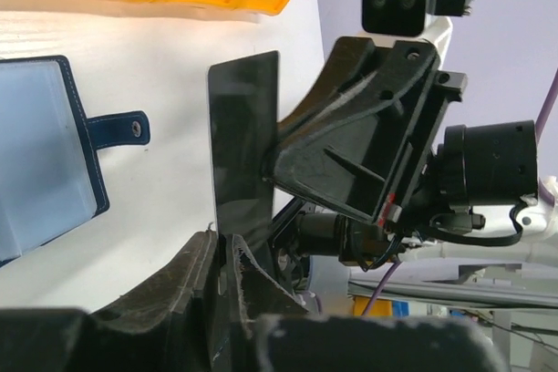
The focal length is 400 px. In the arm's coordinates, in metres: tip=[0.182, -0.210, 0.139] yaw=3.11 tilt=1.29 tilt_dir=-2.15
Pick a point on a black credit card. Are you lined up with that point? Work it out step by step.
Black credit card: at (243, 146)
Spot straight below the gripper: (26, 234)
Gap right in the image ~ 0.004 m
Gap up in the image ~ 0.036 m
Image right, in the arm's axes = (cos(yaw), sin(yaw)) = (cos(3.11), sin(3.11)) = (-1.000, 0.032)
Image up, in the arm's axes = (-sin(yaw), cos(yaw)) = (-0.032, -1.000)
Move = gap right * image right + gap up * image up = 0.004 * (-1.000, 0.032) + 0.036 * (-0.032, -1.000) = (-0.005, -0.036) m
Goal = tip + move = (0.182, -0.210) + (-0.005, -0.036) = (0.177, -0.246) m
Length of the move = sqrt((-0.005)**2 + (-0.036)**2) = 0.036 m
Lined up (within 0.02 m)? 0.036 >= 0.02, so no
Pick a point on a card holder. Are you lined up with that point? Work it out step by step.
Card holder: at (15, 146)
Spot straight below the gripper: (26, 234)
Gap right in the image ~ -0.007 m
Gap up in the image ~ 0.047 m
Image right, in the arm's axes = (cos(yaw), sin(yaw)) = (cos(3.11), sin(3.11)) = (-1.000, 0.032)
Image up, in the arm's axes = (-sin(yaw), cos(yaw)) = (-0.032, -1.000)
Move = gap right * image right + gap up * image up = -0.007 * (-1.000, 0.032) + 0.047 * (-0.032, -1.000) = (0.005, -0.047) m
Goal = tip + move = (0.182, -0.210) + (0.005, -0.047) = (0.187, -0.257) m
Length of the move = sqrt(0.005**2 + (-0.047)**2) = 0.047 m
Lined up (within 0.02 m)? 0.047 >= 0.02, so no
